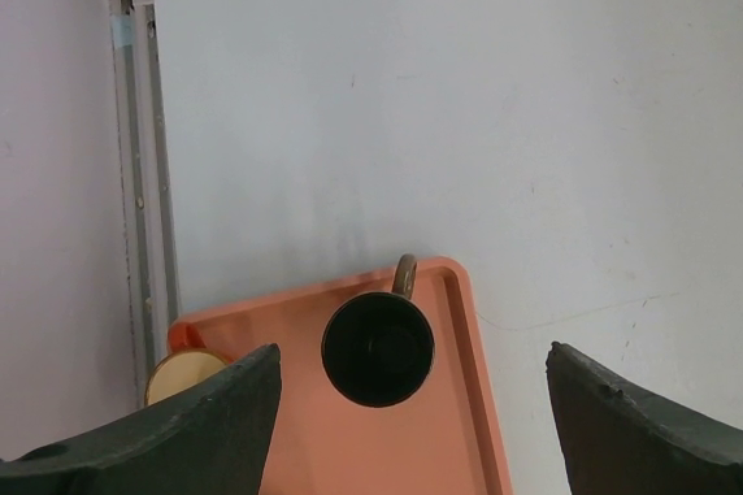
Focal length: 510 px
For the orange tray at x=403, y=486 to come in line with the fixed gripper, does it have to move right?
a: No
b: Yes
b
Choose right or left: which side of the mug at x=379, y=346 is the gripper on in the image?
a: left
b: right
b
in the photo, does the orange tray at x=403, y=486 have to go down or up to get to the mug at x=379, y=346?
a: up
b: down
a
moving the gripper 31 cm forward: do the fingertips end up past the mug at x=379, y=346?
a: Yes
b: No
a
